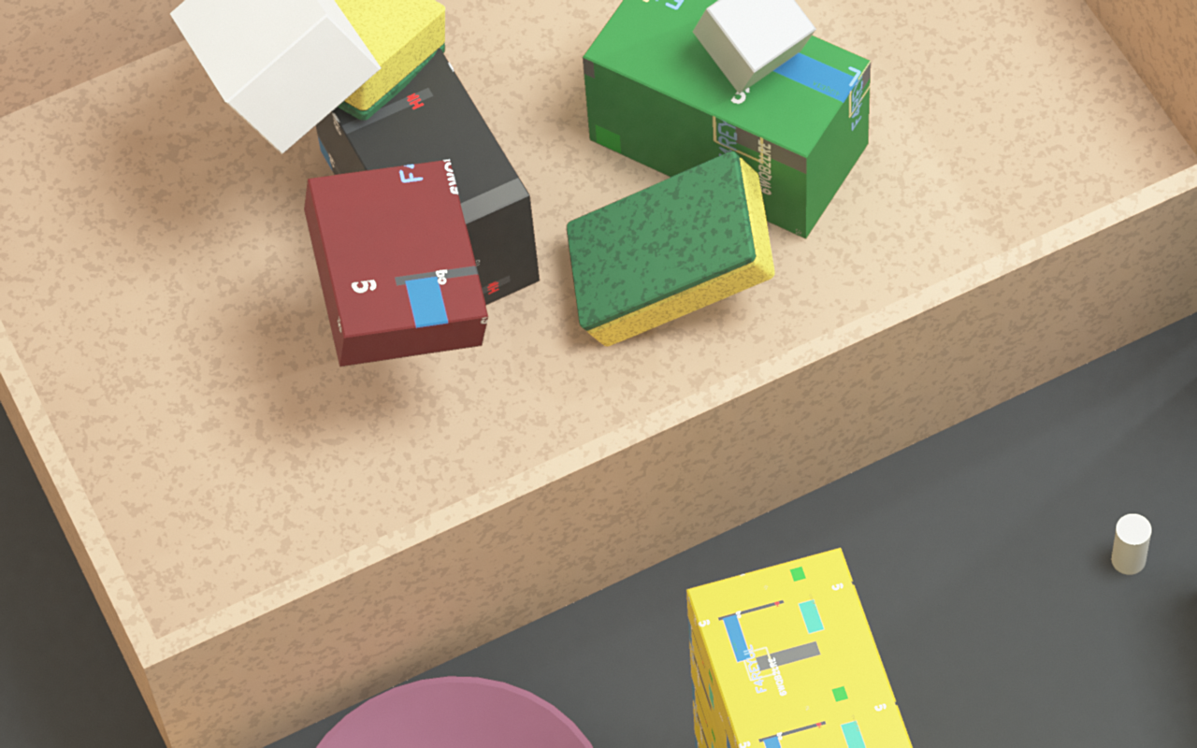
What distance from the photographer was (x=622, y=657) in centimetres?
166.3

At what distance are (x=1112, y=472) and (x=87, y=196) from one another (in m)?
0.535

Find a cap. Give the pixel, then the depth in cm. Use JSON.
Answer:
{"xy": [1131, 544], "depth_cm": 164.8}

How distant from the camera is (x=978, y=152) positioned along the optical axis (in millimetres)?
1796

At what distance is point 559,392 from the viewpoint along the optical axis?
1.736 meters

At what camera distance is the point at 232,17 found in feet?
5.536

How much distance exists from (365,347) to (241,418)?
0.121 metres

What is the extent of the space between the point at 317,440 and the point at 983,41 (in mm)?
406

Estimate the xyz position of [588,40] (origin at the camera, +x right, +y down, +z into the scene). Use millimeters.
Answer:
(-5, -173, 1844)

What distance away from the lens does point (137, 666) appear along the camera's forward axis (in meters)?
1.589

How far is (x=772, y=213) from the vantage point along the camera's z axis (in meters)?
1.771

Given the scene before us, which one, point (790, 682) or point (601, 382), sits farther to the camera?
point (601, 382)

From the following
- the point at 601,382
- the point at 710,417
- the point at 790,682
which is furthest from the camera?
the point at 601,382

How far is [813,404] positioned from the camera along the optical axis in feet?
5.361

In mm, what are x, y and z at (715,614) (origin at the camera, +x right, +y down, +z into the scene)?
(48, 98, 1449)

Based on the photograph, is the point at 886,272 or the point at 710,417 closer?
the point at 710,417

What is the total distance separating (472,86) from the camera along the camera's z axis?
6.012 feet

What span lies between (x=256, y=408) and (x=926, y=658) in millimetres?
351

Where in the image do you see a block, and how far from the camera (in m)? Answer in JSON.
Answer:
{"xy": [753, 36], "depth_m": 1.699}
